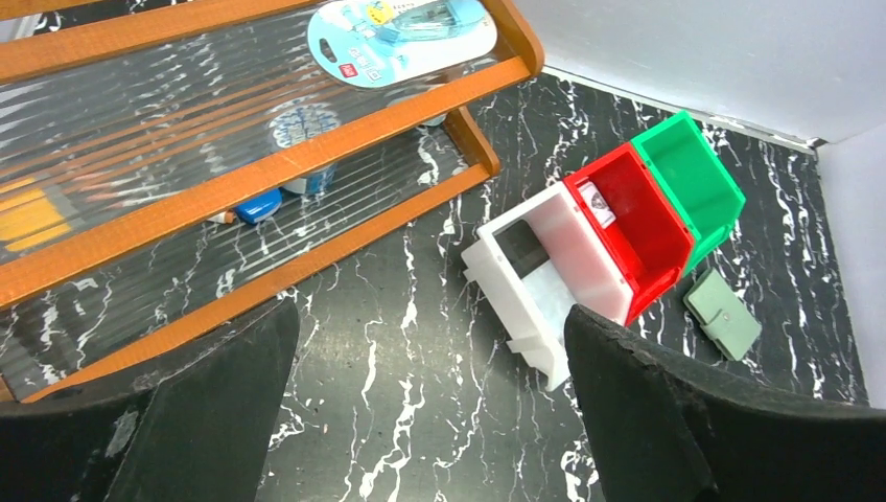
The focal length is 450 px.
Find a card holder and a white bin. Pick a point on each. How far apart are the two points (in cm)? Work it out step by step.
Card holder: pixel (730, 326), depth ~ 58.9 cm
White bin: pixel (580, 277), depth ~ 51.0 cm
Gap in the image plane ~ 23.6 cm
Depth gap = 58.9 - 51.0 = 7.9 cm
Total distance = sqrt(gap in the image plane**2 + depth gap**2) = sqrt(23.6**2 + 7.9**2) = 24.9 cm
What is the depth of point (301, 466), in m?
0.396
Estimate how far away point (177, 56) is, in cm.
30.8
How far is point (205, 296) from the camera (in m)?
0.403
